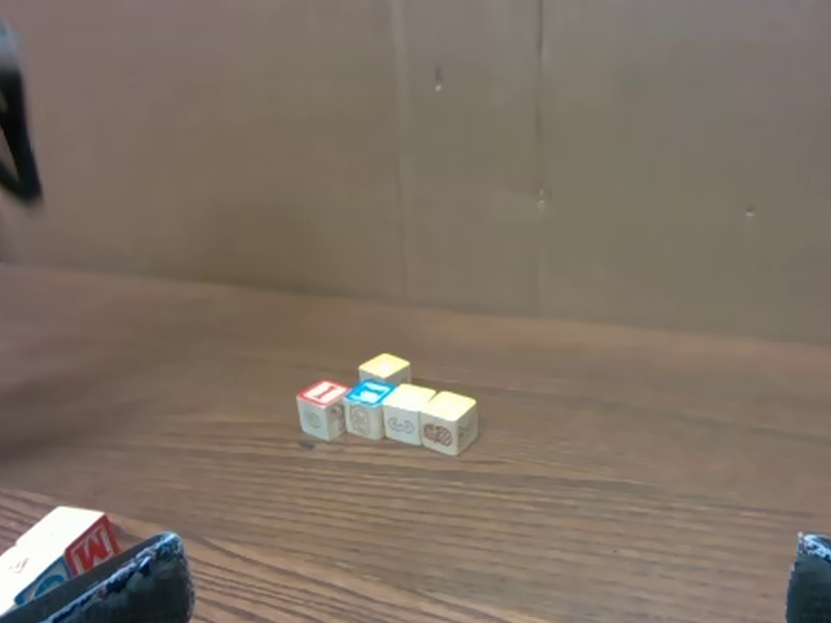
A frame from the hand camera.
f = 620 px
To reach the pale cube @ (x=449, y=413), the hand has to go left.
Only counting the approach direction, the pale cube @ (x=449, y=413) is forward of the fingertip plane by 11.6 inches.
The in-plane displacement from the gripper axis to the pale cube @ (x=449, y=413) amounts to 1.0 inches to the left and 5.9 inches down.
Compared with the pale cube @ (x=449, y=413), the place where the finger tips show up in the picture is lower.
